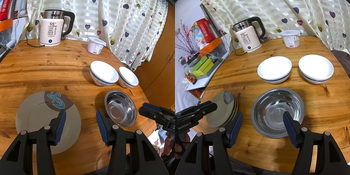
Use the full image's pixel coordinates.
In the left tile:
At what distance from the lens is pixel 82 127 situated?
0.20 meters

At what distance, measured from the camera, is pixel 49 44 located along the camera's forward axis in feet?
1.34

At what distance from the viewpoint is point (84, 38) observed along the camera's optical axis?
65.0 cm

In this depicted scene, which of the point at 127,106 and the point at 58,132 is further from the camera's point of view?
the point at 127,106

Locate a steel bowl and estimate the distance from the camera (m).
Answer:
[120,107], 0.271 m

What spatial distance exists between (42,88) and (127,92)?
351mm

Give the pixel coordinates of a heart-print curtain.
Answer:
[127,27]

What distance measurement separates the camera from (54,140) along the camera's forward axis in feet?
0.20

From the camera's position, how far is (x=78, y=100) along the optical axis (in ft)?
0.81

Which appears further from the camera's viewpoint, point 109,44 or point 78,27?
point 109,44

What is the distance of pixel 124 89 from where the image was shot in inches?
14.09

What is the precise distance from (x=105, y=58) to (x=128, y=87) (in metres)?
0.27

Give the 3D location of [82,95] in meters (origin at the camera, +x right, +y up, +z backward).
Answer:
(-0.017, -0.026, -0.263)

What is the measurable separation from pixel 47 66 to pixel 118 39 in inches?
27.84

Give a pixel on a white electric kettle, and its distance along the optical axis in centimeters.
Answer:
(52, 27), 33.9 centimeters

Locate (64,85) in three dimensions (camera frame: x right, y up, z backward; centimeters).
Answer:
(-7.5, 0.7, -26.6)

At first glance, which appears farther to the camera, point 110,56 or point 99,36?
point 99,36

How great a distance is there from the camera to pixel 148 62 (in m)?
0.84

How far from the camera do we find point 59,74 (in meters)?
0.29

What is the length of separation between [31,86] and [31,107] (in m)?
0.09

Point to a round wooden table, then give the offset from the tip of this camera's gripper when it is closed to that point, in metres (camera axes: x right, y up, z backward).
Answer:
[40,69], offset (-0.166, 0.108, -0.147)

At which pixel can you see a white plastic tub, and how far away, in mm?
[95, 44], 446 mm
